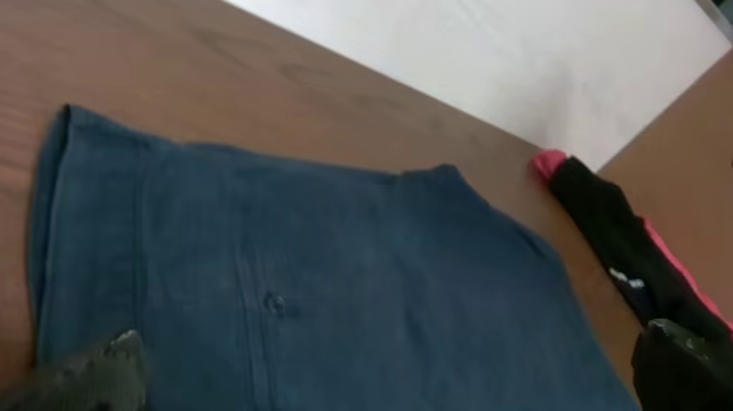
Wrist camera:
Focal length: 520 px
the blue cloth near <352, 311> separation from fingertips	27 centimeters
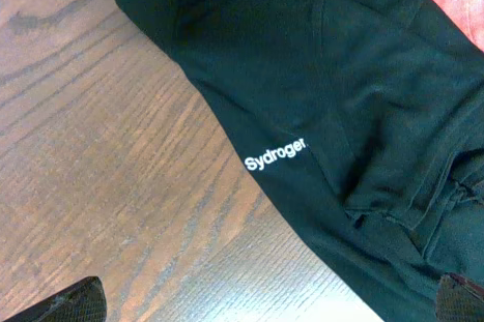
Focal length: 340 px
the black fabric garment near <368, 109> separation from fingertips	24 centimeters
